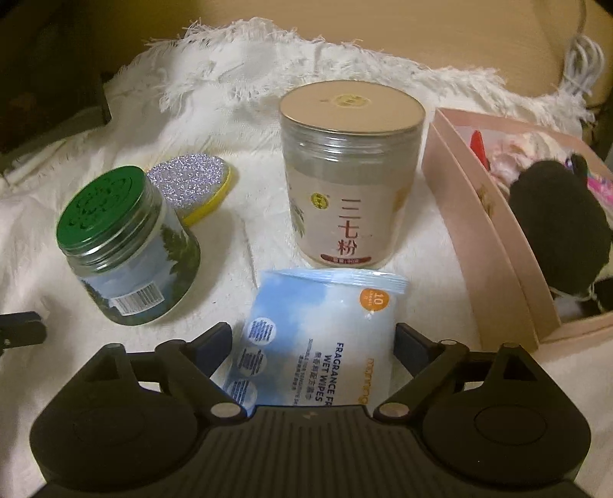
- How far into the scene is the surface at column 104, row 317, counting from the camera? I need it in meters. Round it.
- 0.16 meters
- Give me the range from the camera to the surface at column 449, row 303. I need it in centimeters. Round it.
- 15 centimeters
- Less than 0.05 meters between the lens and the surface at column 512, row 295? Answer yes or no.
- no
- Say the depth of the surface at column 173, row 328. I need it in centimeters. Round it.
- 15 centimeters
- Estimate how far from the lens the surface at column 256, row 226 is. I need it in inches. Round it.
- 8 inches
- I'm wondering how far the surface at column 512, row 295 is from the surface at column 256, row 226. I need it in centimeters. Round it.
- 17 centimeters
